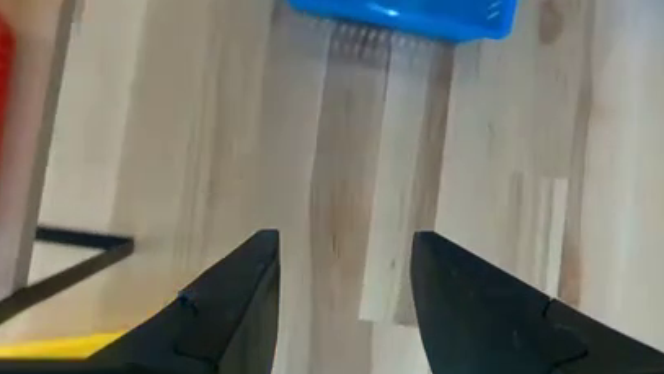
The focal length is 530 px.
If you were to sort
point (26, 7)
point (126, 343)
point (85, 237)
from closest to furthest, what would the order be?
point (126, 343)
point (26, 7)
point (85, 237)

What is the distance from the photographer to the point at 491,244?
374 millimetres

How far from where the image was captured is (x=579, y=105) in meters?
0.380

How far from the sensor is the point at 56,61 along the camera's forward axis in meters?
0.225

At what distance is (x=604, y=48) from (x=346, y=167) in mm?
204

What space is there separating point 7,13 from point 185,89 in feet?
0.514

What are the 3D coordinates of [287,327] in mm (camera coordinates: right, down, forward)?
(-31, 96, 367)

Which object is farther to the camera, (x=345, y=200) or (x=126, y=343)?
(x=345, y=200)

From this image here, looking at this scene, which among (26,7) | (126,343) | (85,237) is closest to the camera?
(126,343)

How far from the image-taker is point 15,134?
0.713 ft

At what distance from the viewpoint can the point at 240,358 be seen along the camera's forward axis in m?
0.068

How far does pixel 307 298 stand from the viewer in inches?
14.49

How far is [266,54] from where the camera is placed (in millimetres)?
373

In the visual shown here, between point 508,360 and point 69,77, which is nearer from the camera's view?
point 508,360

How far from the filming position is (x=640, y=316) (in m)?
0.377

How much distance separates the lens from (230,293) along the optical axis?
0.076m

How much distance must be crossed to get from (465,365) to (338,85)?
308mm

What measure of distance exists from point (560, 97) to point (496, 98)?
0.046 meters

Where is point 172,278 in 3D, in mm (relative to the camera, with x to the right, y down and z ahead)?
(-111, 63, 365)

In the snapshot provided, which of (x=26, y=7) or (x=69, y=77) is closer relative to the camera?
(x=26, y=7)

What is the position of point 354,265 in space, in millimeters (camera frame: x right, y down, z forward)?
(15, 54, 370)

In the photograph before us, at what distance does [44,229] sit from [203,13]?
189mm

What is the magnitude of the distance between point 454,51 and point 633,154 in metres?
0.146
